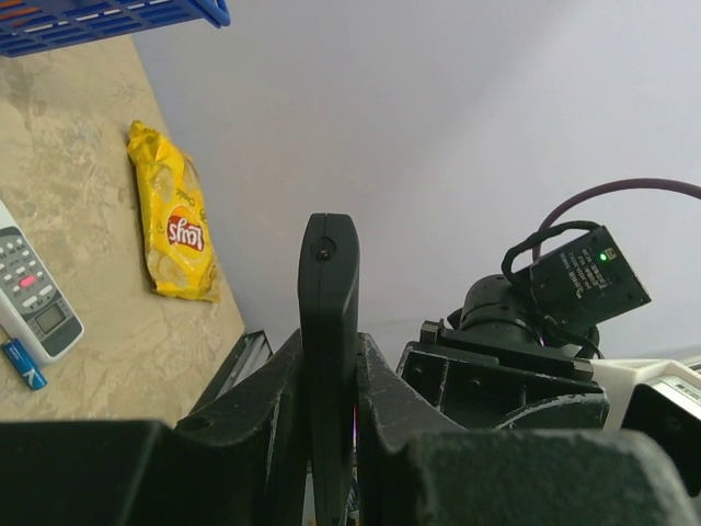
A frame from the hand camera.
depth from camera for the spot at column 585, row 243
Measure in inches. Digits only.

10.5

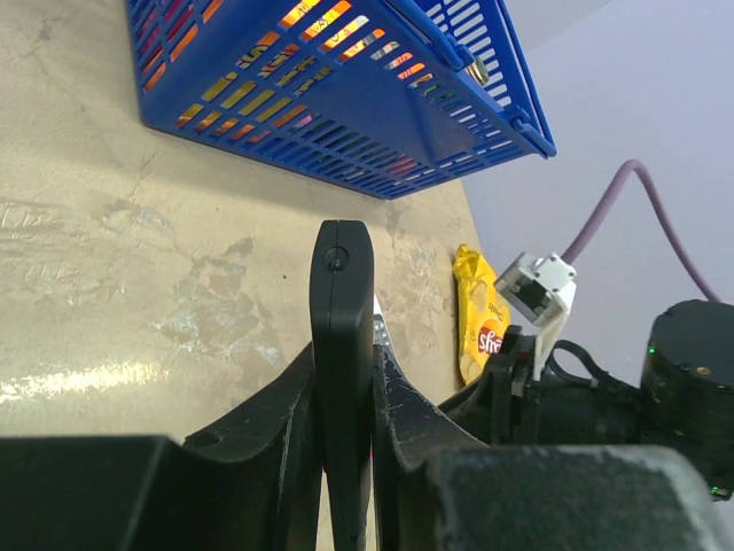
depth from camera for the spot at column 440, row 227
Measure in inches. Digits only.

27.5

